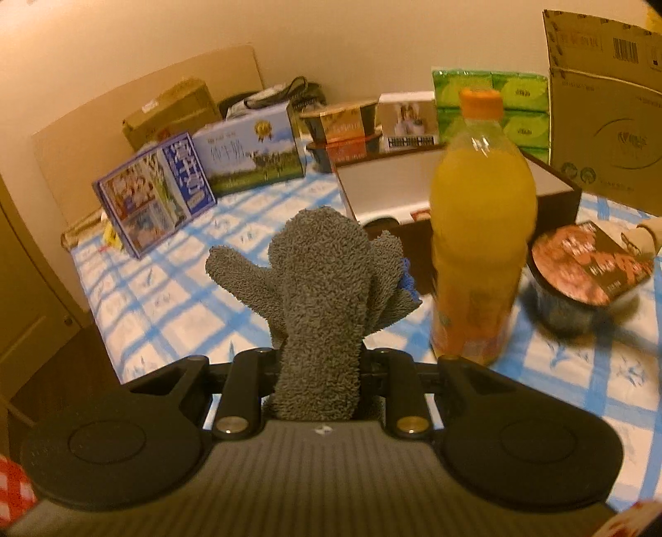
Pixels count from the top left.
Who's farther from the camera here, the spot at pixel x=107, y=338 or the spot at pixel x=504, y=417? the spot at pixel x=107, y=338
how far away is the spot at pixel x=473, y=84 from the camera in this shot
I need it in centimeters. about 51.0 centimeters
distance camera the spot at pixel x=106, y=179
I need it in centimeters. about 55.5 centimeters
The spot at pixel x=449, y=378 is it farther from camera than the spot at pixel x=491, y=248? no
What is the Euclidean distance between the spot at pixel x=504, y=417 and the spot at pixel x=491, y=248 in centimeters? about 17.1 centimeters
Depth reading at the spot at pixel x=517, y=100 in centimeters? about 48.7 centimeters
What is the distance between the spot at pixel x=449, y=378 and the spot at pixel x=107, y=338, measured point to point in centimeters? about 59.4 centimeters
